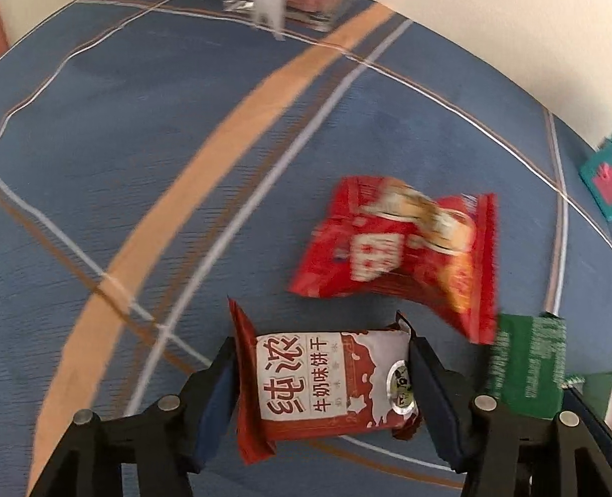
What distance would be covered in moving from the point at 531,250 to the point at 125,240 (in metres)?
0.236

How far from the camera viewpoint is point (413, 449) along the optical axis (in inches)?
4.38

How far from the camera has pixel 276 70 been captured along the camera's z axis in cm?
18.3

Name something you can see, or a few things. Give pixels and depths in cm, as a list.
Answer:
- crumpled red snack bag [401,251]: 10.7 cm
- blue checked tablecloth [125,170]: 13.7 cm
- red-and-white biscuit packet [325,383]: 9.3 cm
- green packet [526,366]: 10.5 cm

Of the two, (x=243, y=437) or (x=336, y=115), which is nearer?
(x=243, y=437)

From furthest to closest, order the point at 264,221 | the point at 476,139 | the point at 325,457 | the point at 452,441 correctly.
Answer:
the point at 476,139
the point at 264,221
the point at 325,457
the point at 452,441

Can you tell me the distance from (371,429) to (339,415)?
0.014 meters

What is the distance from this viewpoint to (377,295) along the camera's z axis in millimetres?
136

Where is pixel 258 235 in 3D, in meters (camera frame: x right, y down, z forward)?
(-0.021, -0.006, 0.137)

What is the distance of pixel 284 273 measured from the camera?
0.434 ft

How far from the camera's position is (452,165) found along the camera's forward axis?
0.175 metres

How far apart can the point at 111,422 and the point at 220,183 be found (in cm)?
11.3

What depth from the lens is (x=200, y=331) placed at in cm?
11.7

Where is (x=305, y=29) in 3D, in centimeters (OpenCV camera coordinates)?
(-0.4, -18.7, 21.4)

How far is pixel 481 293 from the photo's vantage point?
9.8cm

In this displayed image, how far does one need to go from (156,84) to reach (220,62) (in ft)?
0.154

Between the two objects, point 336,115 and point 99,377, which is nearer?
point 99,377

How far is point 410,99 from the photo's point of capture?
19.4cm
